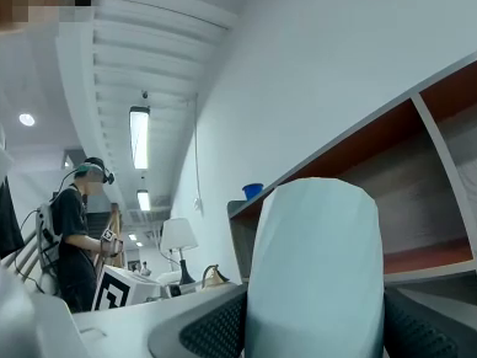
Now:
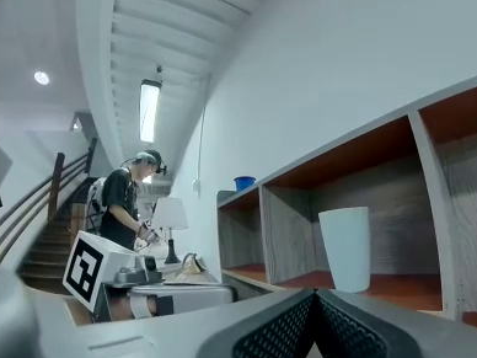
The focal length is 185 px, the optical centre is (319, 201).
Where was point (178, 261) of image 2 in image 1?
[193, 280]
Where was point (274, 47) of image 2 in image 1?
[261, 57]
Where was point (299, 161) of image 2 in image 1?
[313, 156]
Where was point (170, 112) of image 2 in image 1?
[161, 136]
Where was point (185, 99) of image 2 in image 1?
[174, 121]
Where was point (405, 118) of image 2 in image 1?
[408, 102]
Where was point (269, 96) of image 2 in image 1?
[264, 104]
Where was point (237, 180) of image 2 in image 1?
[246, 188]
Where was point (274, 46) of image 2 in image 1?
[261, 56]
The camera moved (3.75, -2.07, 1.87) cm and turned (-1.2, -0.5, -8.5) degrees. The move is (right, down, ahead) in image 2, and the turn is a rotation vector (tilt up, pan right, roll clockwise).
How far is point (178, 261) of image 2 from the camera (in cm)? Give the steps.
Same point in image 1: (193, 280)
Lens distortion: too large to triangulate
Estimated depth: about 87.3 cm
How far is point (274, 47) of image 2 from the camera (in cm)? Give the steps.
Same point in image 1: (261, 57)
Lens distortion: too large to triangulate
Estimated depth: about 66.3 cm
